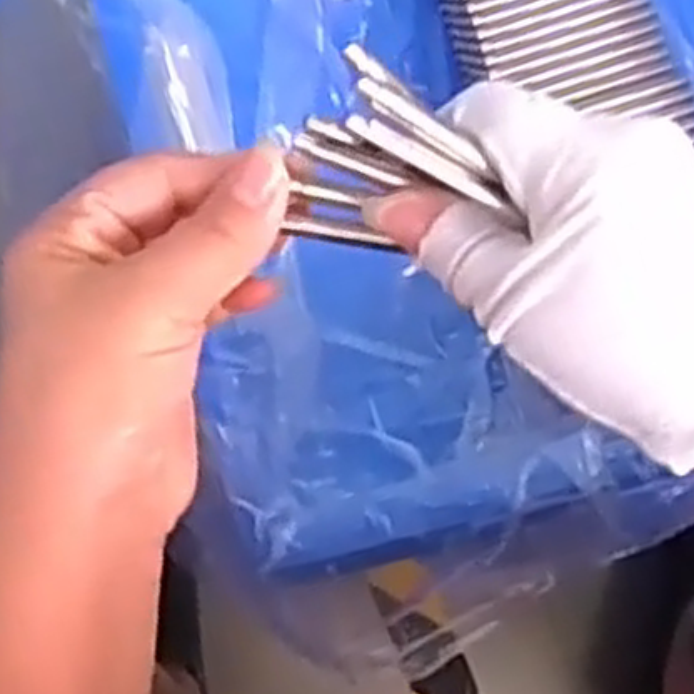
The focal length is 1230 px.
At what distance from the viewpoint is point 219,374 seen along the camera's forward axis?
55.6cm

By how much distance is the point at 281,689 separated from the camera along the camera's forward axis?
2.716ft

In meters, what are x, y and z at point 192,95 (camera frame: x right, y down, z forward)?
(-0.075, -0.122, 0.594)

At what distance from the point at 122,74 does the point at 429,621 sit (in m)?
0.415

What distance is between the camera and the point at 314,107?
70.0cm

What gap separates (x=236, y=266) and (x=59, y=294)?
0.050 meters

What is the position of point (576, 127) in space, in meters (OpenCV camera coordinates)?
(0.059, -0.057, 0.323)

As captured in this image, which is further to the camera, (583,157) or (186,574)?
(186,574)

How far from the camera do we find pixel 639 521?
1.812 ft

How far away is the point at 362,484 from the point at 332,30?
260 mm

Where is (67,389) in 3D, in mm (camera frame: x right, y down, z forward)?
(-73, 11, 318)

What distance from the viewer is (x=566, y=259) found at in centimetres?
32.3

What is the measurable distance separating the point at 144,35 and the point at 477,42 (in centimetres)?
18.5

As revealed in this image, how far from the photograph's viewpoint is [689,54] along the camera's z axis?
2.047 feet

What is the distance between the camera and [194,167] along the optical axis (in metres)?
0.352

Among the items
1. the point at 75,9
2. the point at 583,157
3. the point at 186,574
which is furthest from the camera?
the point at 186,574

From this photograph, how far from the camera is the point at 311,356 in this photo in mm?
646

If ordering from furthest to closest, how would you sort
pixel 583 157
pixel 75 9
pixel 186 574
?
pixel 186 574 > pixel 75 9 > pixel 583 157

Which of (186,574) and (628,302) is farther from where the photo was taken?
(186,574)

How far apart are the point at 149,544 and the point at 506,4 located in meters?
0.429

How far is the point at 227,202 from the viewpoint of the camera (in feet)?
1.129

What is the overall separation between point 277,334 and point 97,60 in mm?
165

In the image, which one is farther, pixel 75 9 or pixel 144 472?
pixel 75 9
